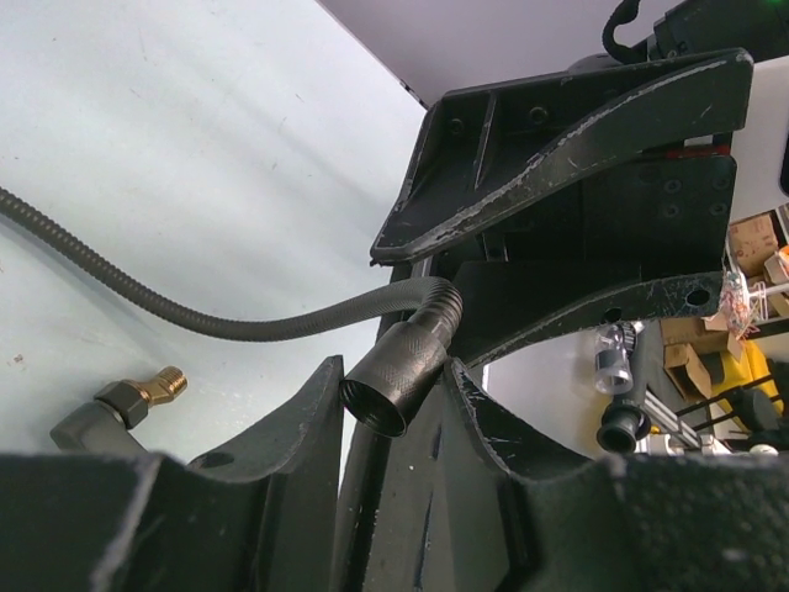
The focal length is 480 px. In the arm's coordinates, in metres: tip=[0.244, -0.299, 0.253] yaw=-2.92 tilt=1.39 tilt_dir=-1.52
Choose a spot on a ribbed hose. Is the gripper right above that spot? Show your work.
Ribbed hose: pixel (434, 296)
Spot straight below the gripper: (392, 357)
Offset right in the image ≈ 0.004 m
Offset up in the image ≈ 0.018 m
Image right, in the arm's axes = (cos(yaw), sin(yaw)) = (cos(-2.92), sin(-2.92)) = (-0.976, -0.220)
Image up, in the arm's axes = (-sin(yaw), cos(yaw)) = (0.220, -0.976)
Move = offset right × image right + offset up × image up = 0.004 × (-0.976, -0.220) + 0.018 × (0.220, -0.976) = (0.000, -0.018) m
Target = tip + move = (0.244, -0.299) + (0.000, -0.018) = (0.244, -0.317) m
Length of the move = √(0.000² + (-0.018)²) = 0.018 m
Lined up (within 0.02 m)? 0.018 < 0.02, so yes
